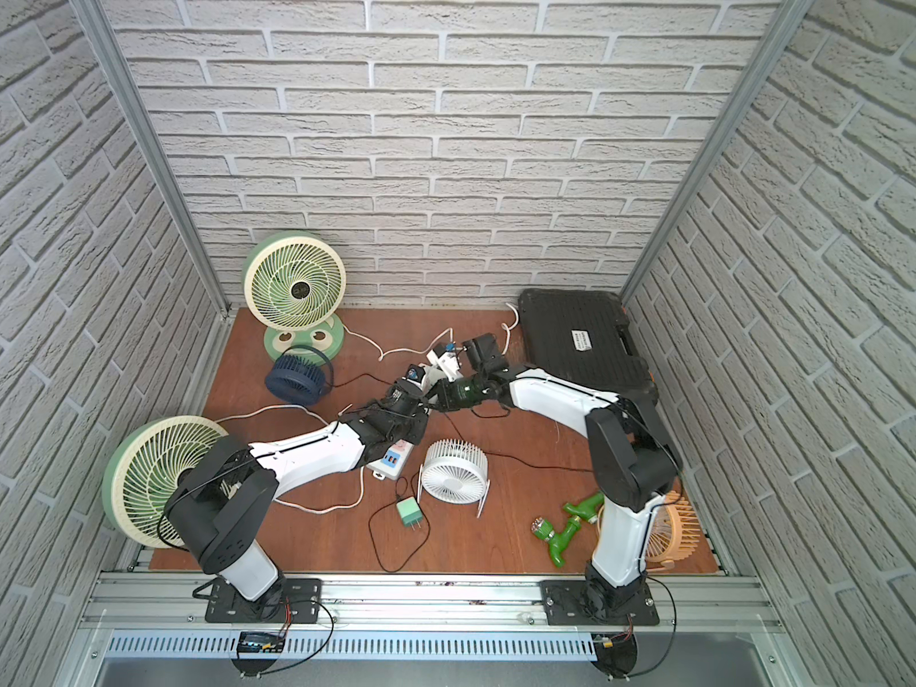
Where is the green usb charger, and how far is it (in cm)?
(409, 505), 85.0 cm
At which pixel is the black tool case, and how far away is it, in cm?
(586, 333), 107.7 cm
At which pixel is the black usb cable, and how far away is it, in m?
(396, 502), 0.849 m
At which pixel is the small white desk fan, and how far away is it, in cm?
(455, 470), 78.7 cm
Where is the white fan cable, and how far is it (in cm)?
(246, 411), 101.0 cm
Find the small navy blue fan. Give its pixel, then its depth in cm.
(291, 379), 92.2 cm
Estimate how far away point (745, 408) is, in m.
0.810
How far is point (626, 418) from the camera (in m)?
0.568
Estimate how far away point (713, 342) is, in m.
0.893
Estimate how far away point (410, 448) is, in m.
0.924
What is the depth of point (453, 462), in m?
0.790
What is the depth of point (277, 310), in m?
0.945
